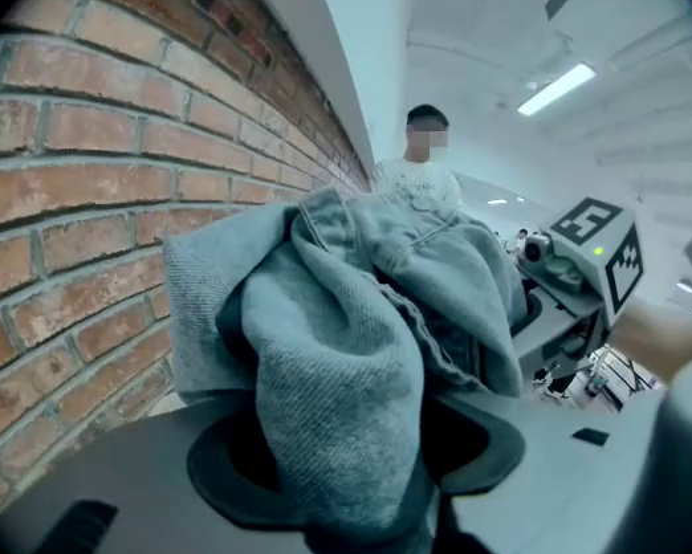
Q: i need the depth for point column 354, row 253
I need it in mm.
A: 92 millimeters
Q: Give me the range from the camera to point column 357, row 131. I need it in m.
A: 0.761 meters
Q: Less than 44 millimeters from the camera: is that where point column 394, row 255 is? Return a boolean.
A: false
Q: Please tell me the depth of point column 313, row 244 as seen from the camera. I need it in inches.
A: 3.4 inches
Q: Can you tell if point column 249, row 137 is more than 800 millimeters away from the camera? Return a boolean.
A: false
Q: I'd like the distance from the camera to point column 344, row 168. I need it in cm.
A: 104.1 centimeters
